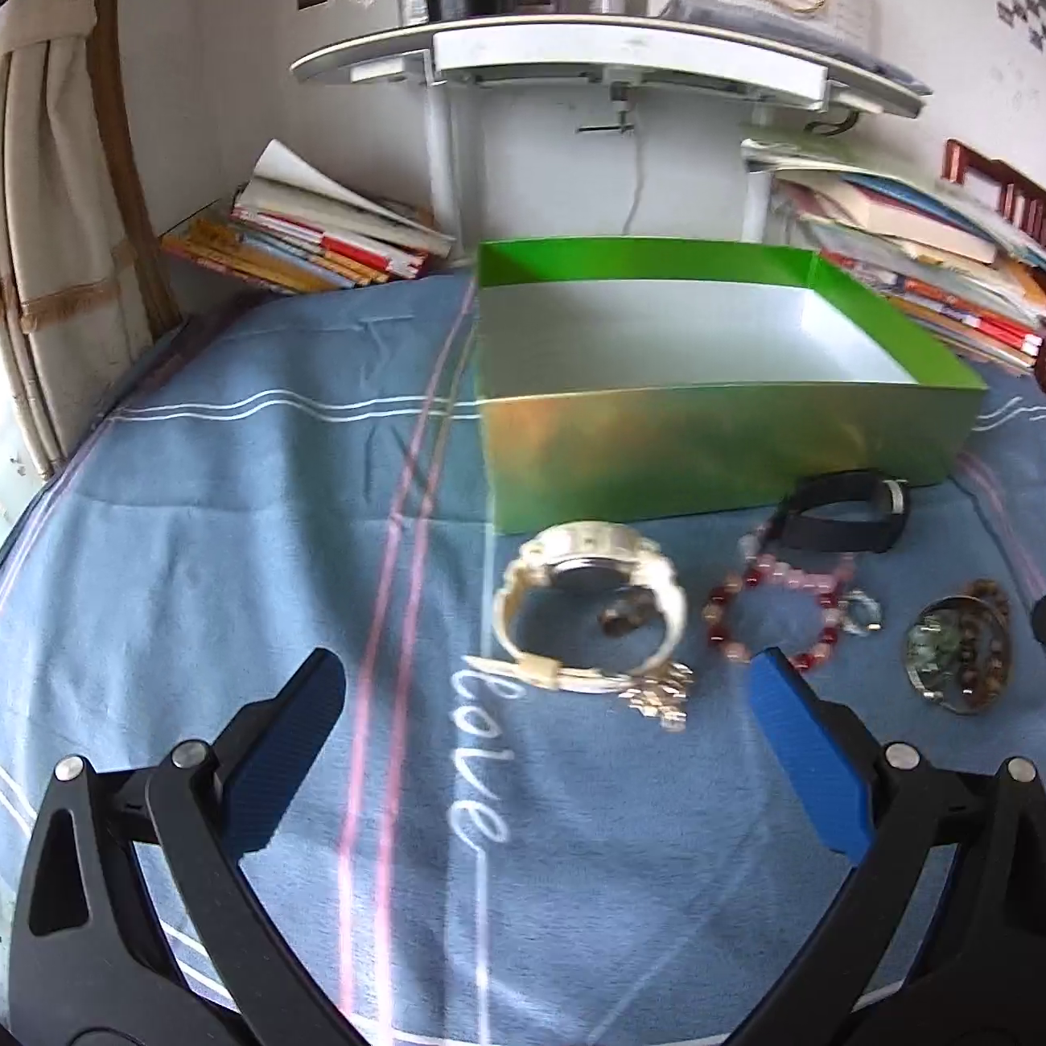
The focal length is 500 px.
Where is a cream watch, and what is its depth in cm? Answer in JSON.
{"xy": [568, 549], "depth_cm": 17.1}
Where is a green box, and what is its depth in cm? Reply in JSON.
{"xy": [671, 390], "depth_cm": 17.1}
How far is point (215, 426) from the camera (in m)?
0.296
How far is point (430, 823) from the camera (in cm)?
13.6
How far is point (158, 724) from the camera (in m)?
0.151
